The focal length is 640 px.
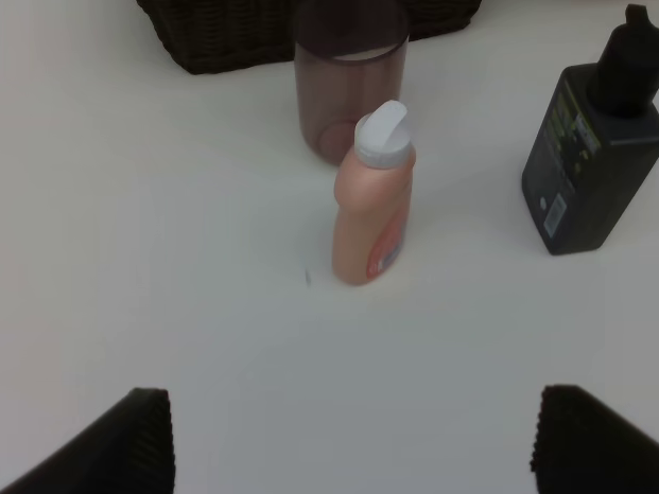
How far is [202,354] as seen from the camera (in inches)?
14.62

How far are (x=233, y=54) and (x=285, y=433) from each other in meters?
0.284

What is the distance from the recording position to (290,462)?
1.120 feet

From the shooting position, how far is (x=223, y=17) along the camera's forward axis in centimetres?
45.3

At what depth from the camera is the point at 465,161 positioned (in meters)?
0.460

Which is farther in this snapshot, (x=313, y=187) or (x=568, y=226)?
(x=313, y=187)

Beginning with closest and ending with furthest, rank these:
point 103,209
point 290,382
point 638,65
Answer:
point 638,65, point 290,382, point 103,209

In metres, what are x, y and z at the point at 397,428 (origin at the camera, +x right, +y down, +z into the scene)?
(0.037, 0.099, 0.354)

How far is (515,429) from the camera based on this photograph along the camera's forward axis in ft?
1.170

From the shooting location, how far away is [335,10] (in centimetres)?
37.3

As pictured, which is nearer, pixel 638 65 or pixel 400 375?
pixel 638 65

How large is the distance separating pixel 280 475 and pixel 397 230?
0.146 m

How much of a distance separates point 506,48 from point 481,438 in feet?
1.062

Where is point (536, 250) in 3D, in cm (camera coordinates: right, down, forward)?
(13.5, 0.2, 42.1)

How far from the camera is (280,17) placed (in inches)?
18.35

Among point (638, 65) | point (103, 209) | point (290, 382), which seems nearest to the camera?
point (638, 65)

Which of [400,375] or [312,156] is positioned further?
[312,156]

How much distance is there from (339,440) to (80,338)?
0.519 feet

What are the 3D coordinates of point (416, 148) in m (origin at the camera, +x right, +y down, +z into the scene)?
(0.063, -0.071, 0.464)

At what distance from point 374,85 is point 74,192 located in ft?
0.684

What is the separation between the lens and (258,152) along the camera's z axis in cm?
45.6

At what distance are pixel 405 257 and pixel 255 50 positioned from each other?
20.1 centimetres

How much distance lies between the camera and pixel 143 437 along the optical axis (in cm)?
9.7
